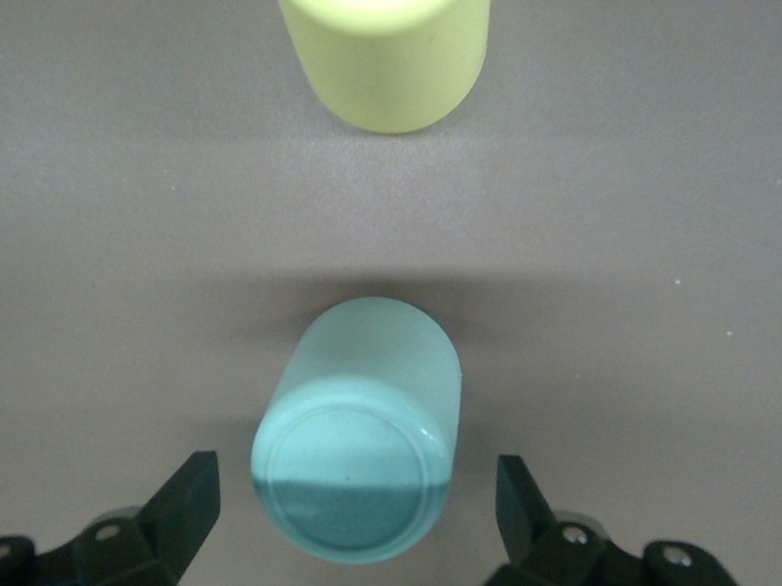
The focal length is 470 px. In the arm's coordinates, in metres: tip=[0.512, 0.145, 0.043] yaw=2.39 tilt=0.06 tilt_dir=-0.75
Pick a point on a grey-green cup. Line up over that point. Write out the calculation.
Grey-green cup: pixel (361, 427)
Going straight down, the gripper lands at: (362, 466)
Gap right in the picture ≈ 0.005 m
Gap up in the picture ≈ 0.030 m
Picture right, in the arm's axes = (cos(yaw), sin(yaw)) = (cos(2.39), sin(2.39)) = (-0.731, 0.683)
Picture up, in the arm's axes = (-sin(yaw), cos(yaw)) = (-0.683, -0.731)
Move = gap right × picture right + gap up × picture up = 0.005 × (-0.731, 0.683) + 0.030 × (-0.683, -0.731) = (-0.024, -0.019) m
New position = tip + move = (0.512, 0.145) + (-0.024, -0.019) = (0.488, 0.126) m
Distance to move = √((-0.024)² + (-0.019)²) = 0.031 m
Lined up to begin with (within 0.02 m)? 0.031 ≥ 0.02, so no
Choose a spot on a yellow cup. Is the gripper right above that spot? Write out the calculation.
Yellow cup: pixel (385, 55)
Going straight down, the gripper lands at: (362, 466)
Gap right in the picture ≈ 0.011 m
Gap up in the picture ≈ 0.128 m
Picture right, in the arm's axes = (cos(yaw), sin(yaw)) = (cos(2.39), sin(2.39)) = (-0.731, 0.683)
Picture up, in the arm's axes = (-sin(yaw), cos(yaw)) = (-0.683, -0.731)
Move = gap right × picture right + gap up × picture up = 0.011 × (-0.731, 0.683) + 0.128 × (-0.683, -0.731) = (-0.095, -0.086) m
New position = tip + move = (0.512, 0.145) + (-0.095, -0.086) = (0.417, 0.059) m
Distance to move = √((-0.095)² + (-0.086)²) = 0.128 m
Lined up (within 0.02 m)? 0.128 ≥ 0.02, so no
